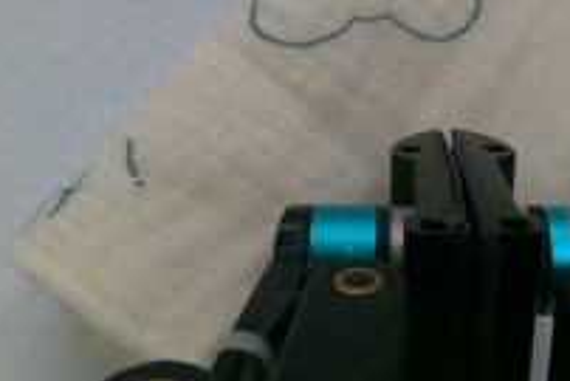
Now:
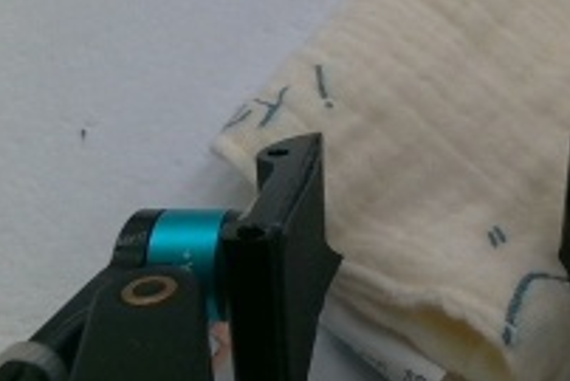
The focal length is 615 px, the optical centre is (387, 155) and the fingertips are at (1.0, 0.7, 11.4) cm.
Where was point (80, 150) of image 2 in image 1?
out of view
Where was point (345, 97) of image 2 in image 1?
[160, 172]
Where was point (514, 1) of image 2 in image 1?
[366, 65]
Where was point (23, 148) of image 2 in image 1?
out of view
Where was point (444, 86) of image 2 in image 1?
[286, 158]
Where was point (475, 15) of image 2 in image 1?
[323, 86]
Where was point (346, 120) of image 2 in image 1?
[161, 198]
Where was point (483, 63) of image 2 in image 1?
[335, 141]
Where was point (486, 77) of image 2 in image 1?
[337, 156]
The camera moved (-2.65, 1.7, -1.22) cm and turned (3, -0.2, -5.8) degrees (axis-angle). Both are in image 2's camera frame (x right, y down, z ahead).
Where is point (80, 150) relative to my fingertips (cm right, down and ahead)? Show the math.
Match in image 1: out of view, so can't triangulate
Depth ≈ 12.8 cm
Right of the camera = (x - centre x) · depth / focal length = (80 - 387) · 12.8 / 615 = -6.4 cm
Down from the camera = (y - centre y) · depth / focal length = (150 - 155) · 12.8 / 615 = -0.1 cm
From the fingertips = (right, down, depth) - fingertips = (-6.4, -0.1, 12.8) - (1.0, 0.7, 11.4) = (-7.4, -0.8, 1.4) cm
Between the fingers? no
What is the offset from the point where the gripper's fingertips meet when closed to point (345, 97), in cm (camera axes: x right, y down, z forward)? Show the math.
Match in image 1: (160, 172)
Lens distortion: small
With the camera's turn undone = (160, 172) rotated by (-3, 0.2, 5.8) degrees = (160, 181)
Parallax in x = 160 - 345 = -185 px
Pixels from centre = 160 - 387 = -227 px
Depth = (focal length · move right - pixels from centre · move ahead) / parallax = (615 · (-2.65) - (-227) · (-1.22)) / (-185) = (-1629.75 - 276.94) / (-185) = -1906.69 / (-185) = 10.3 cm
Right of the camera = (x - centre x) · depth / focal length = (345 - 387) · 10.3 / 615 = -0.7 cm
Down from the camera = (y - centre y) · depth / focal length = (97 - 155) · 10.3 / 615 = -1.0 cm
From the fingertips = (right, down, depth) - fingertips = (-0.7, -1.0, 10.3) - (1.0, 0.7, 11.4) = (-1.7, -1.7, -1.1) cm
Between the fingers? no
